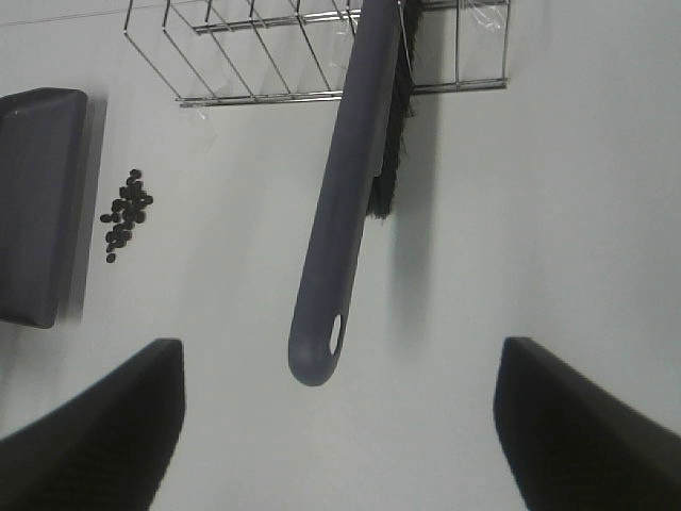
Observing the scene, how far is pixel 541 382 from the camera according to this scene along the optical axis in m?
0.098

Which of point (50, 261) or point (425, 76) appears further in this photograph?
point (50, 261)

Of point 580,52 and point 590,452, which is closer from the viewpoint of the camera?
point 590,452

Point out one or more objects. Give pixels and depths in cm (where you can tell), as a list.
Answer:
- wire rack (267, 54)
- coffee beans (129, 213): 49.4 cm
- brush (341, 213): 30.8 cm
- purple-grey dustpan (37, 203): 52.0 cm

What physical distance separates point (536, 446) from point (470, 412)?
301 mm

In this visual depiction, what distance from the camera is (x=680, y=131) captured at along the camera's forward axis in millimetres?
391

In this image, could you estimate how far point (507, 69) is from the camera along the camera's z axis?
439 millimetres

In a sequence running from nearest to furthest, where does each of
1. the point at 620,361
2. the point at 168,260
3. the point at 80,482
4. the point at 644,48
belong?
the point at 80,482, the point at 620,361, the point at 644,48, the point at 168,260

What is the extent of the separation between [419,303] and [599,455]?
13.05 inches

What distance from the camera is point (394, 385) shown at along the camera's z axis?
15.78 inches

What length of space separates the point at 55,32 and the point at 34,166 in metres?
0.152

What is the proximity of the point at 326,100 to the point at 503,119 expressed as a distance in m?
0.154

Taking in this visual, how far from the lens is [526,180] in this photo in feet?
1.352

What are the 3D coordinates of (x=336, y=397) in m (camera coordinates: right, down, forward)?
(-0.003, 0.123, 0.410)

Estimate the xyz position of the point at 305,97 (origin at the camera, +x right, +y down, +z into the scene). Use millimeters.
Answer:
(-32, -127, 483)

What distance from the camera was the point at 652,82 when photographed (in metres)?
0.405

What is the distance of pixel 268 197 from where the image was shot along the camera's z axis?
46.6cm

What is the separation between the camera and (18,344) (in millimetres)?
492
